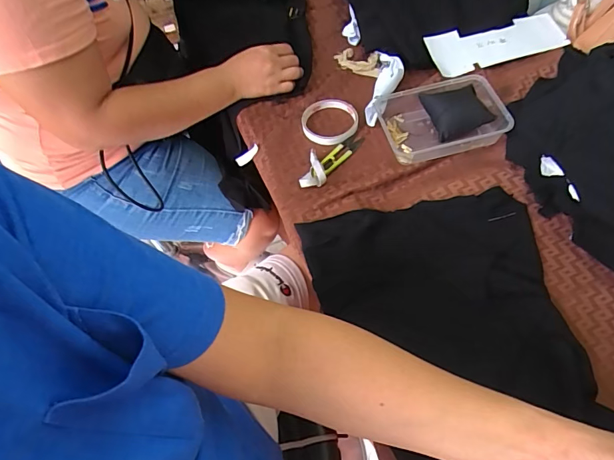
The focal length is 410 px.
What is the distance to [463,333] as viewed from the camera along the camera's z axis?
1.456ft

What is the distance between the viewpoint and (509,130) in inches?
21.59

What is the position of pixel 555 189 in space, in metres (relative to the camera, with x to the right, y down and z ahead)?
(0.300, -0.050, 0.469)

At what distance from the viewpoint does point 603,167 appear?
0.426 m

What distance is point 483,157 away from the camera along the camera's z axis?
574mm

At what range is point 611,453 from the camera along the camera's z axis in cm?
26.3

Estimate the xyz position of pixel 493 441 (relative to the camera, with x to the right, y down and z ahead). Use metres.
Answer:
(0.139, 0.157, 0.293)

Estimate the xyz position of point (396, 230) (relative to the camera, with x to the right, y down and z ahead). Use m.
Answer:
(0.115, 0.000, 0.512)

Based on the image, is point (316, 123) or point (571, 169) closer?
point (571, 169)

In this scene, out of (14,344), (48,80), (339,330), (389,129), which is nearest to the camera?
(14,344)

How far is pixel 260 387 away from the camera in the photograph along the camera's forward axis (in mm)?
327

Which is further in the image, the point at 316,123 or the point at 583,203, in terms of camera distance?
the point at 316,123

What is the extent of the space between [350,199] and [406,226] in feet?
0.281

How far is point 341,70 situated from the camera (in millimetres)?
684

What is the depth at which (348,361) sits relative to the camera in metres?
0.323

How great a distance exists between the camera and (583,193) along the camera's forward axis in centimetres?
44.4

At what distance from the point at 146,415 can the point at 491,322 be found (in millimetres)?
354

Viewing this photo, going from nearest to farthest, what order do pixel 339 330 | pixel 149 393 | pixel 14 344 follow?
pixel 14 344 < pixel 149 393 < pixel 339 330

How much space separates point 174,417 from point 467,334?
310 mm

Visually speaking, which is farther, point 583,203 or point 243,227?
point 243,227

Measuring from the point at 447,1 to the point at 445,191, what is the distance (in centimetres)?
43.3

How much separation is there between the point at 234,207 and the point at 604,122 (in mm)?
610

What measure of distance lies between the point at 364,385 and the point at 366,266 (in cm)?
19.4
